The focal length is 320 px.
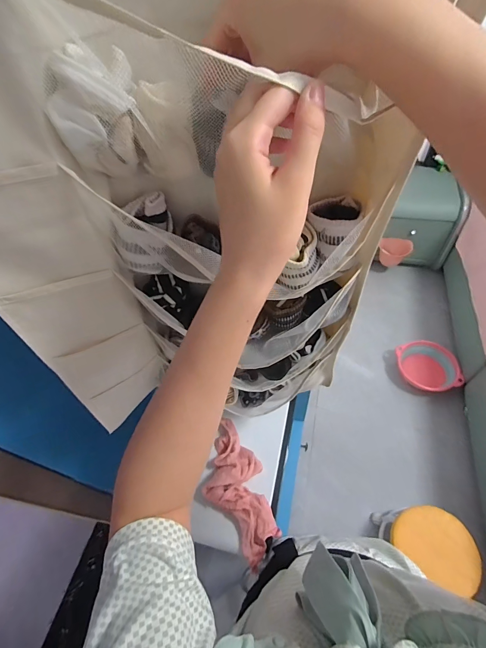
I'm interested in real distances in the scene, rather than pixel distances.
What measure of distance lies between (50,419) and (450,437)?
1.526m

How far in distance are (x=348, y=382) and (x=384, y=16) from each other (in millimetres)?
1540

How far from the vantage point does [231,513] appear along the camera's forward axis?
0.518 metres

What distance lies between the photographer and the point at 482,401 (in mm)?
1334

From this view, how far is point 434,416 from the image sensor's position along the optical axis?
145.1 cm

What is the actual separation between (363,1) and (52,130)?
211 mm

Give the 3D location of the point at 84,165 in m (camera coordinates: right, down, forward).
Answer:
(-0.129, -0.129, 0.259)

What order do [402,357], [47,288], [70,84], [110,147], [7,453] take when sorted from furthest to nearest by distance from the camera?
[402,357] → [7,453] → [47,288] → [110,147] → [70,84]

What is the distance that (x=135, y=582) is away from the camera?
21.0 cm

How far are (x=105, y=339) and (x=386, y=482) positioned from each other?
1.392m

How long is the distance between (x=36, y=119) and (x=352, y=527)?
1558 millimetres

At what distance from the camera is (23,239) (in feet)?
0.941

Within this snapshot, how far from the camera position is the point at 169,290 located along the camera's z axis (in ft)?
1.268

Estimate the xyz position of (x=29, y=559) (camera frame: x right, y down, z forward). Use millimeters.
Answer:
(-1017, 1123, 1517)

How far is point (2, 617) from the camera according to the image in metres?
1.348

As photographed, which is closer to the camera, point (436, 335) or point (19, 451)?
point (19, 451)

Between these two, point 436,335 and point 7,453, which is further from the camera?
point 436,335

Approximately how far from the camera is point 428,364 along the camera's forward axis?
1.533 metres

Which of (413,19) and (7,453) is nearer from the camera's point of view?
(413,19)

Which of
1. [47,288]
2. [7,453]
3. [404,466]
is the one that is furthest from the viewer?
[404,466]

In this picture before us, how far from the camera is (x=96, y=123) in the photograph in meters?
0.233

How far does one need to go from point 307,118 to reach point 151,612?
11.83 inches

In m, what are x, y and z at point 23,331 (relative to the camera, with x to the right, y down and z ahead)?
(-0.242, 0.009, 0.352)
